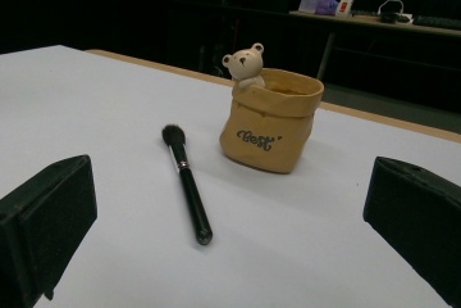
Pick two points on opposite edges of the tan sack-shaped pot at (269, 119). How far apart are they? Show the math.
Real span ≈ 9.9 cm
Edges: (245, 165), (274, 69)
Apparent span = sqrt((274 - 245)^2 + (165 - 69)^2) = 100 px
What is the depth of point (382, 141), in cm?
33.3
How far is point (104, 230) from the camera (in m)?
0.191
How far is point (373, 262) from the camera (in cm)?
18.1
